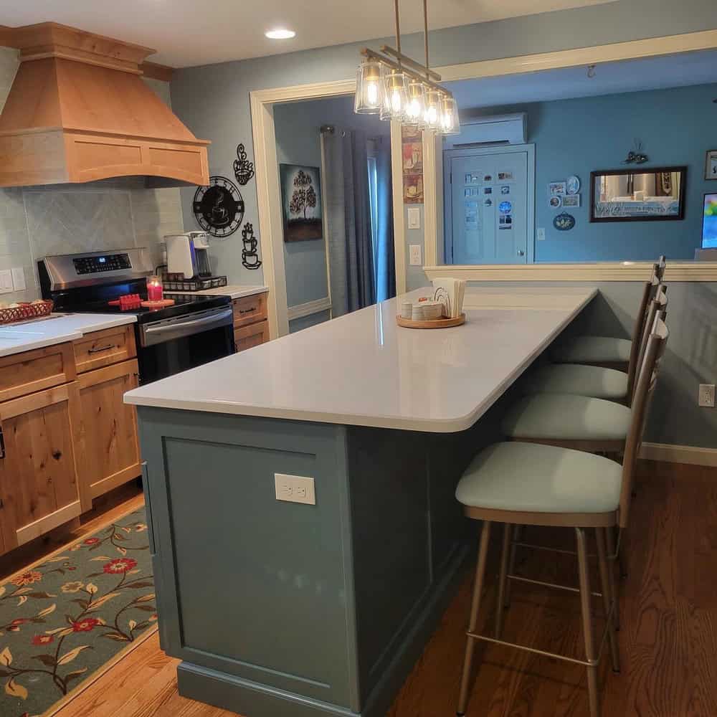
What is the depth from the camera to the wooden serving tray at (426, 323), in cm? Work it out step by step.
Opposite edges: (396, 322), (466, 320)
Actual size across the line of sight ≈ 27.1 cm
Size in the image = √((466 − 396)² + (322 − 320)²) = 70 px
Focal length ≈ 690 px
Depth = focal length × actual size ÷ size in the image = 690 × 27.1 ÷ 70 = 267.1 cm
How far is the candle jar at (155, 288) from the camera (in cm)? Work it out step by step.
Opposite edges: (153, 275), (156, 301)
Actual size across the line of sight ≈ 14.9 cm
Size in the image = √((156 − 153)² + (301 − 275)²) = 26 px
Depth = focal length × actual size ÷ size in the image = 690 × 14.9 ÷ 26 = 395.4 cm
